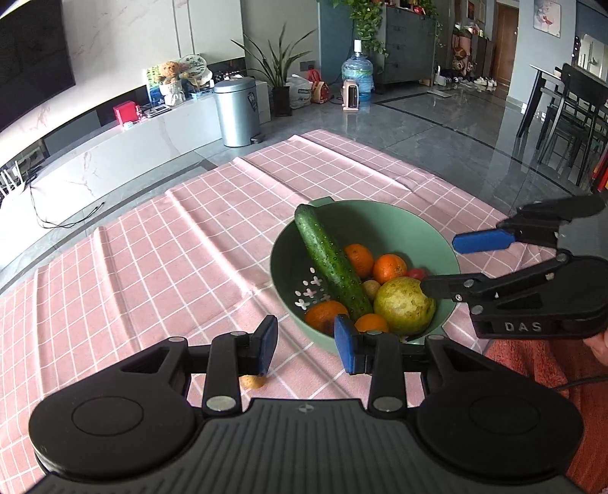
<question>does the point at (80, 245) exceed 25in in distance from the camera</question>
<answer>no</answer>
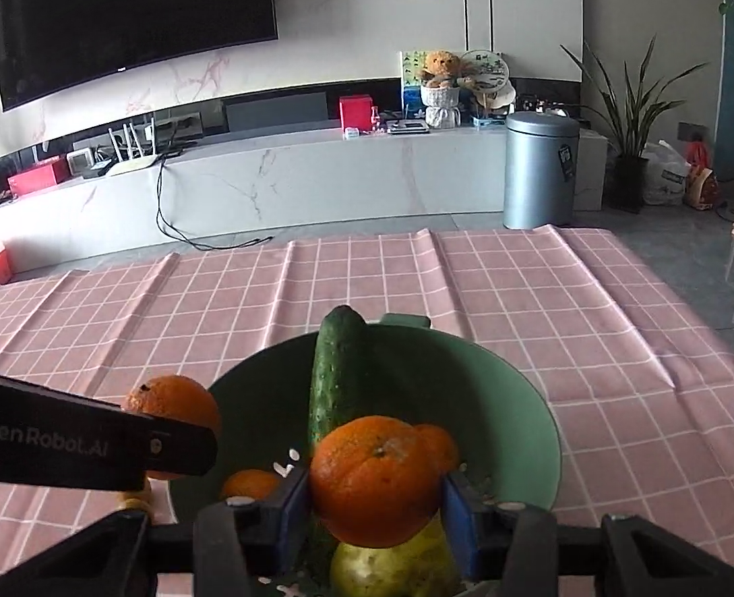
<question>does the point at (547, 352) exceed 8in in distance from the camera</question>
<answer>yes</answer>
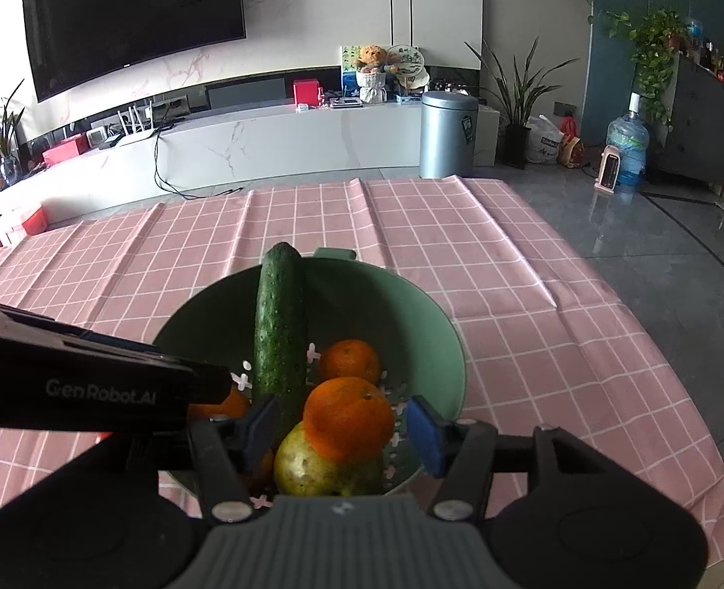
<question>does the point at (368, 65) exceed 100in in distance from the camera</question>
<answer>no</answer>
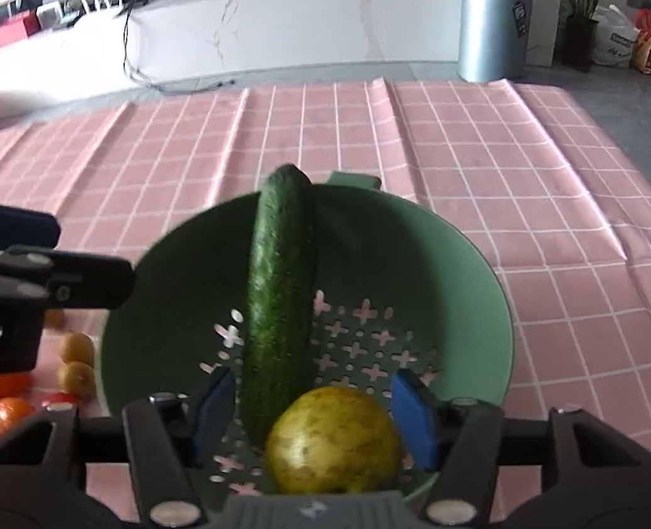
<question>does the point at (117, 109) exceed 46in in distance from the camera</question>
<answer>no</answer>
